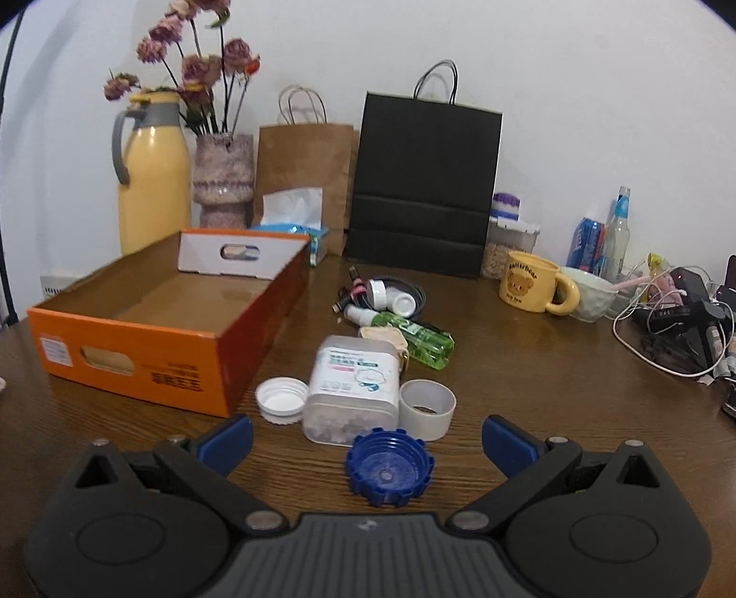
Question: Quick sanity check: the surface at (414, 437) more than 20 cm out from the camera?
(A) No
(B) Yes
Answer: (B) Yes

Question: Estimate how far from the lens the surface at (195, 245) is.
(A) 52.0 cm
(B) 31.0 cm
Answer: (A) 52.0 cm

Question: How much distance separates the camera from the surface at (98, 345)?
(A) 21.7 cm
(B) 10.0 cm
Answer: (A) 21.7 cm

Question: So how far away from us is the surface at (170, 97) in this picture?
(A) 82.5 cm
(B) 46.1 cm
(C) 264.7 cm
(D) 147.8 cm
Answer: (B) 46.1 cm

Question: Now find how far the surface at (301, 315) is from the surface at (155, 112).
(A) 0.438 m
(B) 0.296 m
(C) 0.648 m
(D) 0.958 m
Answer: (A) 0.438 m

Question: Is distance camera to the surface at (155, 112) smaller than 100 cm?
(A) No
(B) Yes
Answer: (B) Yes

